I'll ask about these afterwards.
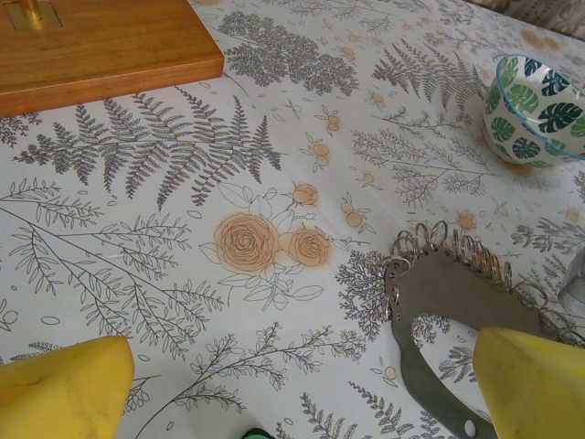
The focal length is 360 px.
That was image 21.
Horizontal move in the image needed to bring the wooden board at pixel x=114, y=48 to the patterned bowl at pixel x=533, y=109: right.
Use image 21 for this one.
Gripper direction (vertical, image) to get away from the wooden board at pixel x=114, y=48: down.
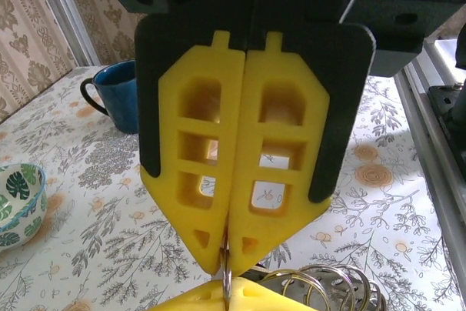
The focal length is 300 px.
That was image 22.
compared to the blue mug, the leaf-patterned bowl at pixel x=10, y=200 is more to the left in this shot.
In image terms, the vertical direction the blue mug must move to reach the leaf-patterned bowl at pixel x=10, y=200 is down.
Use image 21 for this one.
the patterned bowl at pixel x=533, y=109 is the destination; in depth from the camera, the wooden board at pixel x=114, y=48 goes farther
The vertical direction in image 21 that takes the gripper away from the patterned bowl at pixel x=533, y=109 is down.
